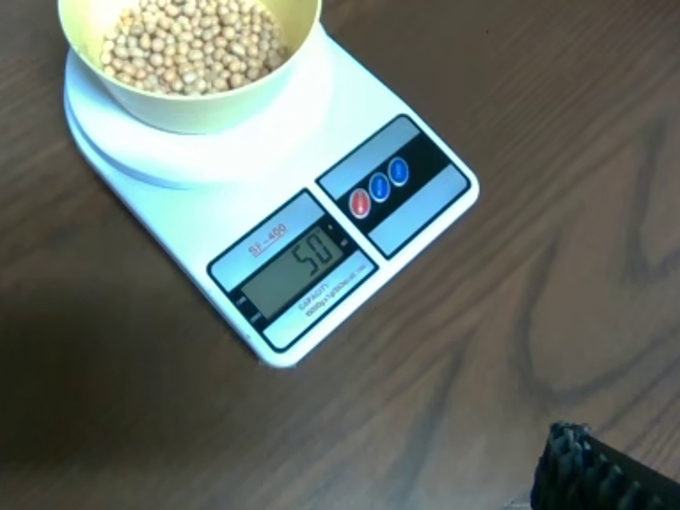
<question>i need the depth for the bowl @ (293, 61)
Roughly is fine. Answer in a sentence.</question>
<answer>The camera is separated from the bowl @ (293, 61) by 25 cm.</answer>
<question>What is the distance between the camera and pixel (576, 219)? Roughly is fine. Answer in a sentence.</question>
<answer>Pixel (576, 219) appears at a camera distance of 34 cm.</answer>
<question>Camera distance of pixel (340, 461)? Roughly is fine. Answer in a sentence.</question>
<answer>The distance between the lens and pixel (340, 461) is 26 cm.</answer>
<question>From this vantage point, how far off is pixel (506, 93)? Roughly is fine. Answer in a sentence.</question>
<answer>Seen from the camera, pixel (506, 93) lies at a depth of 37 cm.</answer>
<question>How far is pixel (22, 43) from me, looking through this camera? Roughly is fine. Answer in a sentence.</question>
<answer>The estimated depth of pixel (22, 43) from the camera is 33 cm.</answer>
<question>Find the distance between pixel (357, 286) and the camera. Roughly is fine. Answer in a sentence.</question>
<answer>The picture puts pixel (357, 286) at a depth of 28 cm.</answer>
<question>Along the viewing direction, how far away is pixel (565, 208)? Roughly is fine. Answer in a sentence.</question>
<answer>Looking through the camera, pixel (565, 208) is about 34 cm away.</answer>
